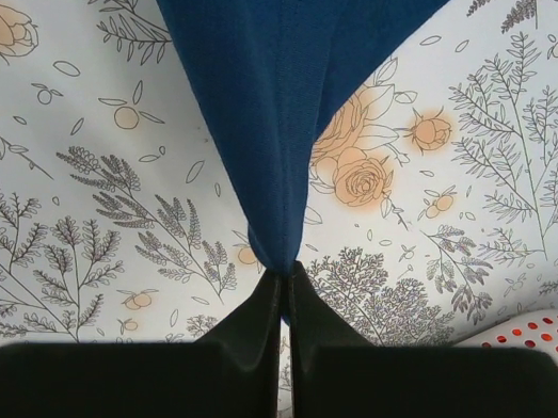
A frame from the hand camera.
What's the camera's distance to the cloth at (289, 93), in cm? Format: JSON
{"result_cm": 15.9}
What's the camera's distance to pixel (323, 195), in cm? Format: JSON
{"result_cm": 20.2}
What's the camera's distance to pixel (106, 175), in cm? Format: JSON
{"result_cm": 17.4}
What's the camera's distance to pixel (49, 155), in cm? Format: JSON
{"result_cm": 16.5}
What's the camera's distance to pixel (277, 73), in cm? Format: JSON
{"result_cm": 15.6}
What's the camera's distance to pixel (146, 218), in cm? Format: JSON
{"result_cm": 19.0}
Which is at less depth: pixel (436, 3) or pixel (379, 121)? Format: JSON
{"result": "pixel (436, 3)"}
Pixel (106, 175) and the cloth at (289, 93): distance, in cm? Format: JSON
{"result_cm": 8.2}
